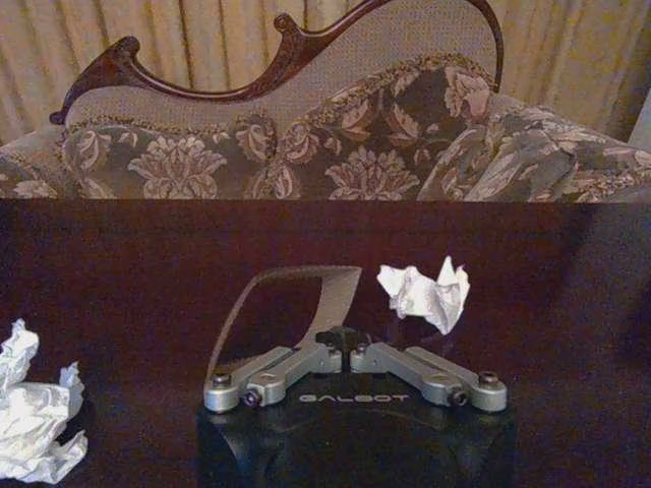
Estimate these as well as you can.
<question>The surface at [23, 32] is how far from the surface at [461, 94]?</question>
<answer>198cm</answer>
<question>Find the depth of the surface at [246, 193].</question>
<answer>138cm</answer>
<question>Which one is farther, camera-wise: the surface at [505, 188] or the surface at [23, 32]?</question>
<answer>the surface at [23, 32]</answer>
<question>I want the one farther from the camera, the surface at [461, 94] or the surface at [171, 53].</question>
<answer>the surface at [171, 53]</answer>
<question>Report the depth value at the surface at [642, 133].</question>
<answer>171cm</answer>
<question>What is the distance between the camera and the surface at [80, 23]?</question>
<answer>182cm</answer>
